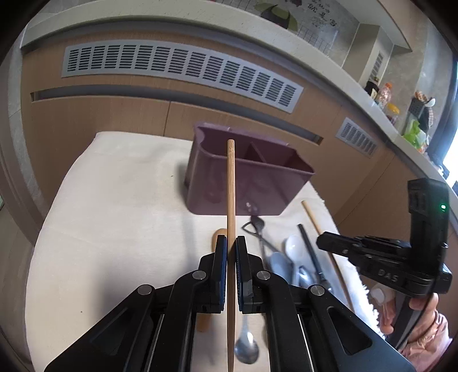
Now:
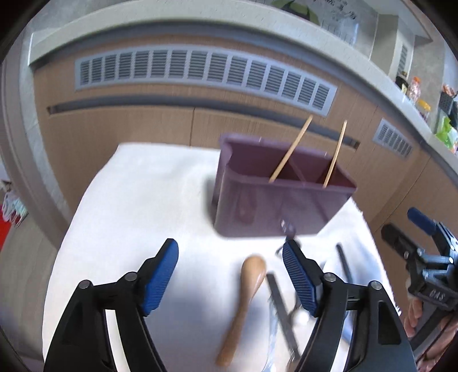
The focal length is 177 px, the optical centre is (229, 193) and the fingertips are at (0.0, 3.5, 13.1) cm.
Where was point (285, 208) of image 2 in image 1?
[249, 192]
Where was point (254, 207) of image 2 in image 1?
[221, 189]
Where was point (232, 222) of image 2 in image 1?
[202, 201]
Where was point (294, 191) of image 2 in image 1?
[257, 177]
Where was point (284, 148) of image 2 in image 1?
[249, 135]
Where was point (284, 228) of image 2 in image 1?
[249, 208]
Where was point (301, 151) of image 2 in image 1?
[265, 139]
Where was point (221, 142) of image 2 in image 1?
[195, 127]
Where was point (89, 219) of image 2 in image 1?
[71, 198]
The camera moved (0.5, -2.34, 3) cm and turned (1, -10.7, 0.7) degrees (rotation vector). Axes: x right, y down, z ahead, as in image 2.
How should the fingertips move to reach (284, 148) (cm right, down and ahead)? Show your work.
Same point in image 1: (249, 135)
Lens distortion: too large to triangulate
Estimated depth ≈ 22.2 cm
Right of the camera ≈ 7.3 cm
Down from the camera ≈ -6.0 cm
From the fingertips = (right, down, depth) − fingertips = (7.3, -6.0, 22.2) − (0.0, 3.5, 13.1) = (7.3, -9.5, 9.1) cm
Between the fingers? no
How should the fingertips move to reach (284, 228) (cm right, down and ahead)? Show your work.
Same point in image 1: (249, 208)
Lens distortion: too large to triangulate
Estimated depth ≈ 22.2 cm
Right of the camera ≈ 7.2 cm
Down from the camera ≈ 4.6 cm
From the fingertips = (right, down, depth) − fingertips = (7.2, 4.6, 22.2) − (0.0, 3.5, 13.1) = (7.2, 1.1, 9.1) cm
Between the fingers? no
